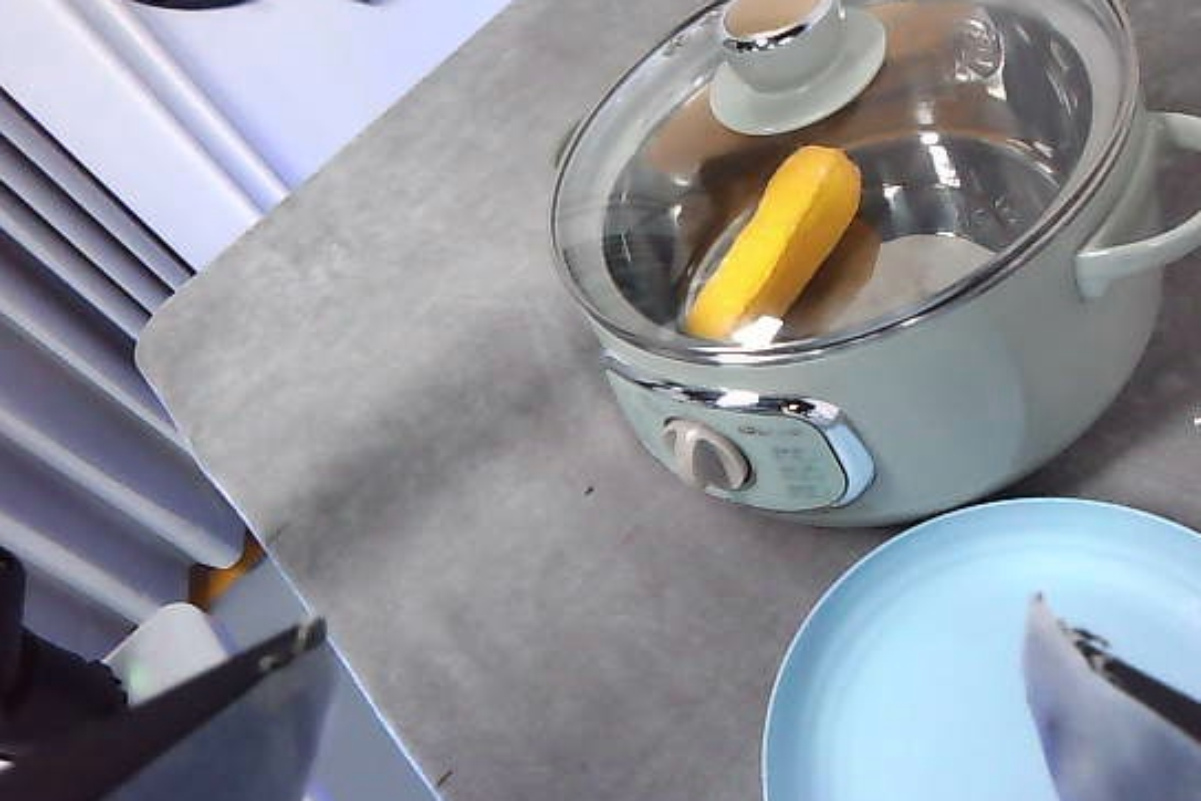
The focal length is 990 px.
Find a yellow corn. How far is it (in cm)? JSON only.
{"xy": [810, 200], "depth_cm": 46.3}
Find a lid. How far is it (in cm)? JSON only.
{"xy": [958, 69], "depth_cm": 46.1}
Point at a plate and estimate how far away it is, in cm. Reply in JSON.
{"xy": [914, 675], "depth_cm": 39.7}
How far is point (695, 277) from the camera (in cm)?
49.7
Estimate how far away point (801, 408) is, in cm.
36.0
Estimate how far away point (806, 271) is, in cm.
47.3
